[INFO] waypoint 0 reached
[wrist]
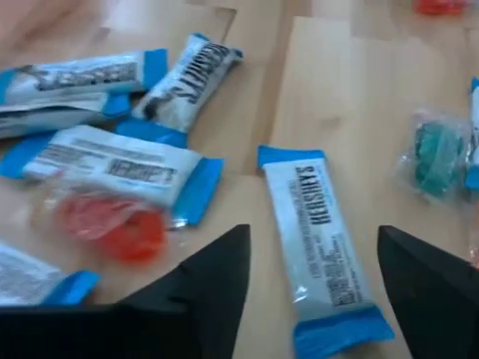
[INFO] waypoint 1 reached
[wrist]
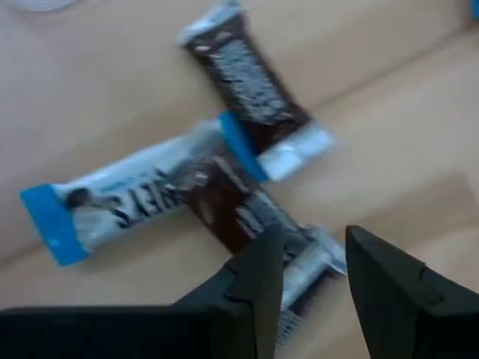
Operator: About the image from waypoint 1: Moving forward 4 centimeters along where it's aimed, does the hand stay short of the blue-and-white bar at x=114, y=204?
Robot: no
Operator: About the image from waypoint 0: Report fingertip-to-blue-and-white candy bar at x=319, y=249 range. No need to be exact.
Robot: roughly 2 centimeters
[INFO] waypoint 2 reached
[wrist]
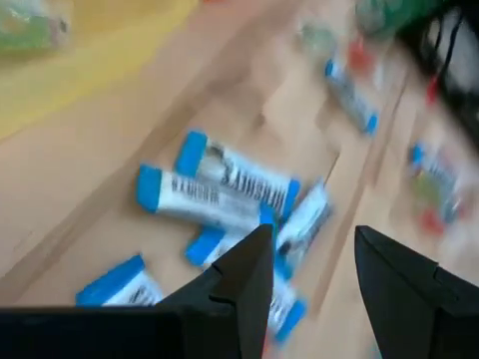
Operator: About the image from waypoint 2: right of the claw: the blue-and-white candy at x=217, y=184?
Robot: no
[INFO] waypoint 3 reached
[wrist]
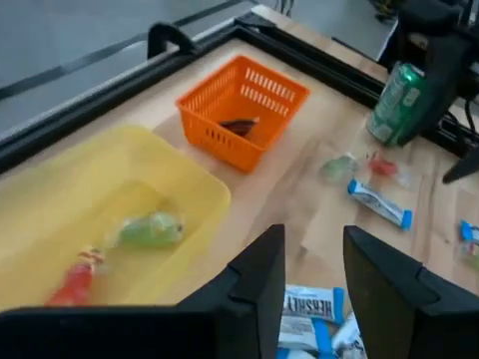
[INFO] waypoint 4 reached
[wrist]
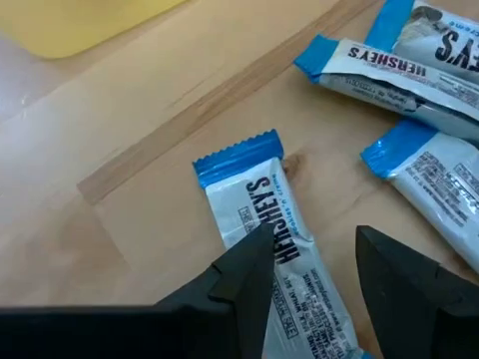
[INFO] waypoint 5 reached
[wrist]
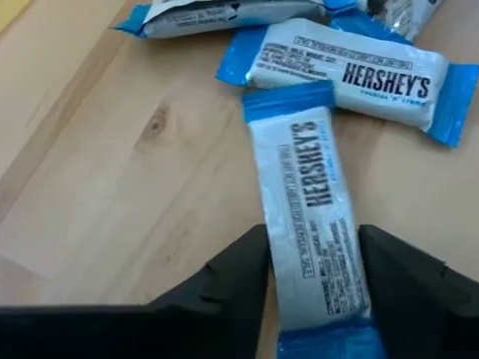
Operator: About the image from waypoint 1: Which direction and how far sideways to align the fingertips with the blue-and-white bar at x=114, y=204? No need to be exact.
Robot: left 8 centimeters
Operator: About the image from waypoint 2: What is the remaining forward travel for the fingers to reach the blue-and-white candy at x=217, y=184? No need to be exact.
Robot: roughly 10 centimeters
